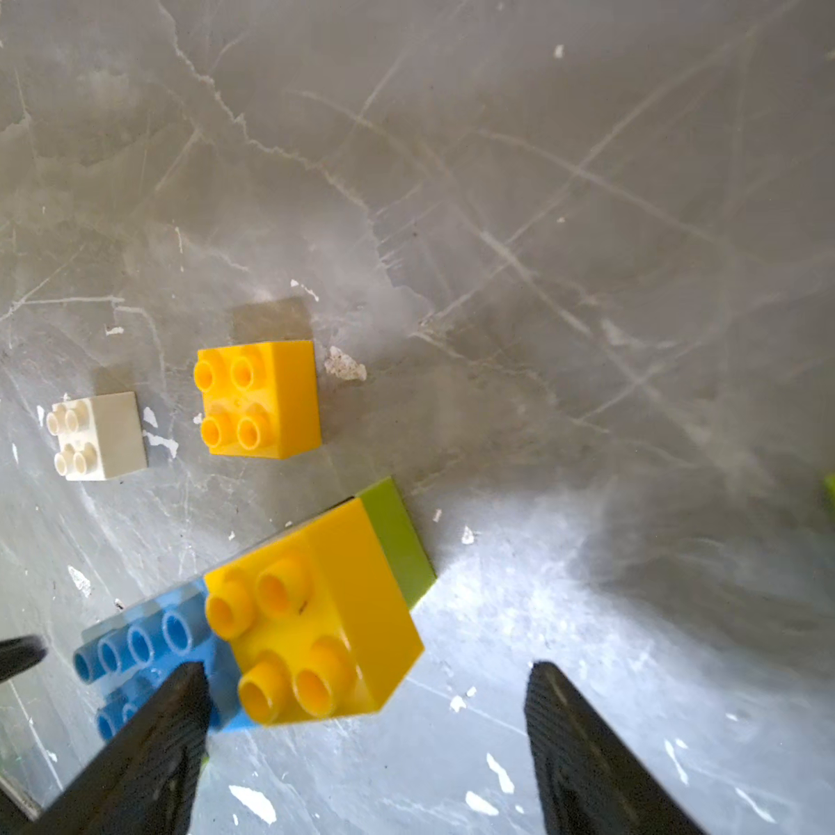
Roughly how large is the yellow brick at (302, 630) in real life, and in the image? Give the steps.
True span ≈ 3.8 cm
Endpoints: (236, 660), (399, 589)
Span in the image = √((399 - 236)² + (660 - 589)²) = 178 px
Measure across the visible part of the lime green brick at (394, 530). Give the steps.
True span ≈ 3.1 cm
Endpoints: (373, 485), (424, 593)
Span in the image = √((424 - 373)² + (593 - 485)²) = 119 px
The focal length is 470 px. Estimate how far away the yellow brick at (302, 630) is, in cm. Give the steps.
Depth = focal length × true span / span in the image = 470 × 3.8 / 178 = 10.0 cm
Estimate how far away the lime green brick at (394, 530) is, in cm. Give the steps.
Depth = focal length × true span / span in the image = 470 × 3.1 / 119 = 12.2 cm
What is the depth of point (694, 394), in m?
0.10
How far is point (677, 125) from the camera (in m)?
0.09
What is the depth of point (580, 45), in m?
0.10
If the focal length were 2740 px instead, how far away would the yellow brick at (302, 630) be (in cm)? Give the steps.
Depth = focal length × true span / span in the image = 2740 × 3.8 / 178 = 58.5 cm
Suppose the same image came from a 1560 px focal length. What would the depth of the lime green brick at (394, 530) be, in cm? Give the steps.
Depth = focal length × true span / span in the image = 1560 × 3.1 / 119 = 40.6 cm
